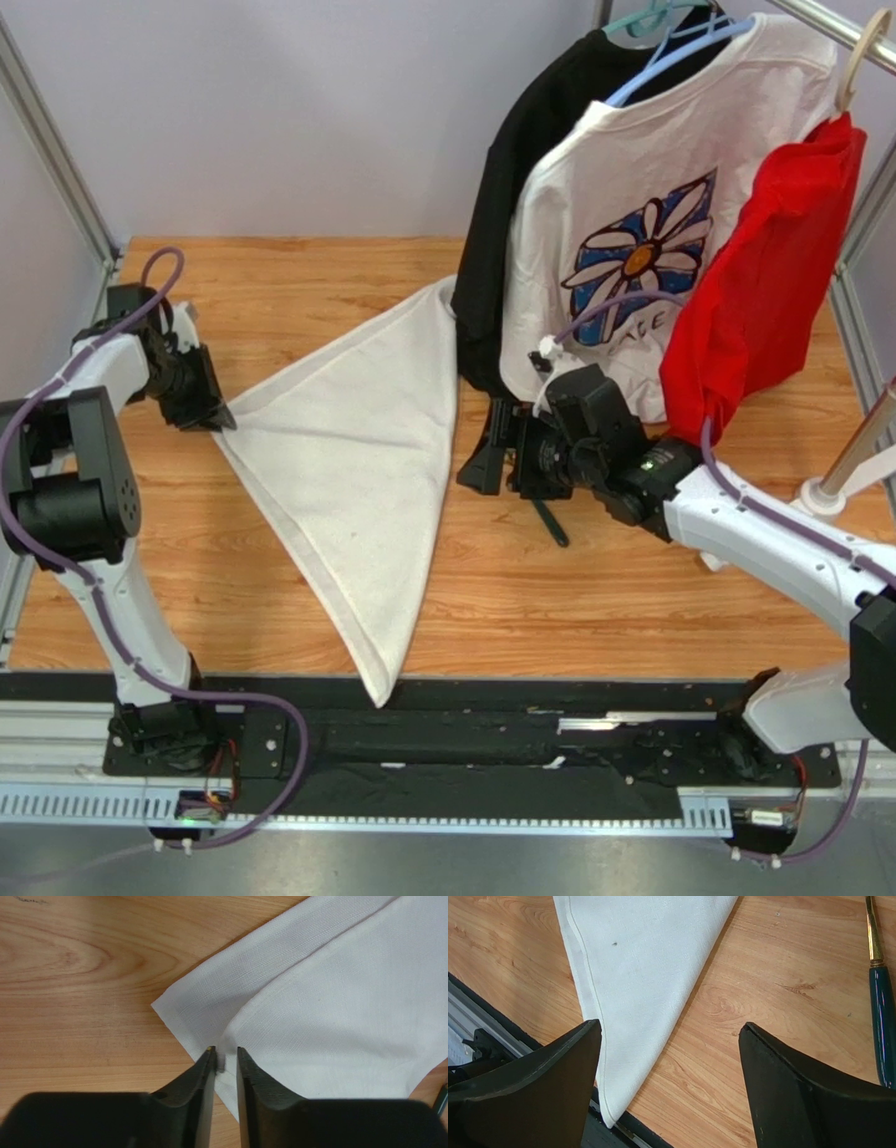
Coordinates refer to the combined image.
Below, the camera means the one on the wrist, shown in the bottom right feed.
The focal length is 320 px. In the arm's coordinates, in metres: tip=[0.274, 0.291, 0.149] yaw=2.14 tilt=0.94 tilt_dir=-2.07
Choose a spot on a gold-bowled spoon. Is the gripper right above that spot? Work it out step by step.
Gold-bowled spoon: at (872, 940)
Going straight down, the gripper lands at: (760, 998)
Offset right in the picture ≈ 0.077 m
Offset up in the picture ≈ 0.044 m
Picture right, in the arm's axes = (cos(yaw), sin(yaw)) = (cos(2.14), sin(2.14)) = (-0.539, 0.842)
Picture up, in the arm's axes = (-sin(yaw), cos(yaw)) = (-0.842, -0.539)
Move = offset right × picture right + offset up × picture up = 0.077 × (-0.539, 0.842) + 0.044 × (-0.842, -0.539) = (-0.079, 0.041) m
Goal = tip + move = (0.274, 0.291) + (-0.079, 0.041) = (0.195, 0.332) m
Distance to move = √((-0.079)² + 0.041²) = 0.089 m
Lined up (within 0.02 m)? 0.089 ≥ 0.02, so no
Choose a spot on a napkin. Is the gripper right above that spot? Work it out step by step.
Napkin: at (654, 911)
Going straight down, the gripper lands at: (760, 998)
Offset right in the picture ≈ -0.104 m
Offset up in the picture ≈ 0.079 m
Picture right, in the arm's axes = (cos(yaw), sin(yaw)) = (cos(2.14), sin(2.14)) = (-0.539, 0.842)
Picture up, in the arm's axes = (-sin(yaw), cos(yaw)) = (-0.842, -0.539)
Move = offset right × picture right + offset up × picture up = -0.104 × (-0.539, 0.842) + 0.079 × (-0.842, -0.539) = (-0.010, -0.130) m
Goal = tip + move = (0.274, 0.291) + (-0.010, -0.130) = (0.264, 0.161) m
Distance to move = √((-0.010)² + (-0.130)²) = 0.130 m
Lined up (within 0.02 m)? 0.130 ≥ 0.02, so no
